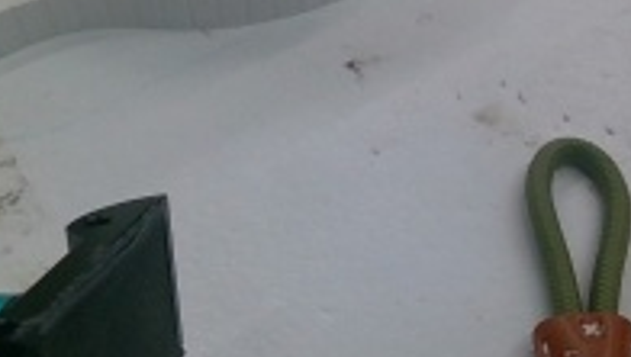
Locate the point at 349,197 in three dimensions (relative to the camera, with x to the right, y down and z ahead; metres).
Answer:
(0.010, 0.006, 0.202)

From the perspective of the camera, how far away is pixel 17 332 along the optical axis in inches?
2.73

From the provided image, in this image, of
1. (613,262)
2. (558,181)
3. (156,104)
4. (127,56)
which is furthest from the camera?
(127,56)

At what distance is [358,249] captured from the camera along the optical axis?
0.188 meters

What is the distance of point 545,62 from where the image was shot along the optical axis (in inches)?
9.56

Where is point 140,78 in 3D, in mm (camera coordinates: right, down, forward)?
(-59, -34, 248)

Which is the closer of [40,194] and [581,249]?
[581,249]

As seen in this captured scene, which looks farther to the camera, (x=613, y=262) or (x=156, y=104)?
(x=156, y=104)

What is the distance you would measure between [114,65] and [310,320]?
129mm

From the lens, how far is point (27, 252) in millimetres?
194

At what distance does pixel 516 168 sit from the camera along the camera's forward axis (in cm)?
20.7

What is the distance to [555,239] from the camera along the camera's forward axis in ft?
0.588

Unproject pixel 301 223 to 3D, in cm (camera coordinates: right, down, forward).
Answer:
(-0.4, 1.3, 19.6)

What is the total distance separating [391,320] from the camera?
17.2 cm

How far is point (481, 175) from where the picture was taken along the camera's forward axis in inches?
8.09

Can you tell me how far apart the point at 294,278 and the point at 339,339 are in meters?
0.023

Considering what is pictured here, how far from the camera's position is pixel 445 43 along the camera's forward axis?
254 mm

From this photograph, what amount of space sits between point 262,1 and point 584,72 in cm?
11.9

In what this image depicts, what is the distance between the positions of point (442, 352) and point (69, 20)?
0.186 m

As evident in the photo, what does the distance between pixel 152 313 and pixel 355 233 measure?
10.1 centimetres

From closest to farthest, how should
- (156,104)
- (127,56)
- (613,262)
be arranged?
(613,262) → (156,104) → (127,56)

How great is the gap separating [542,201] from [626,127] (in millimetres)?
52

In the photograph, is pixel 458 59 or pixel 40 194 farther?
pixel 458 59
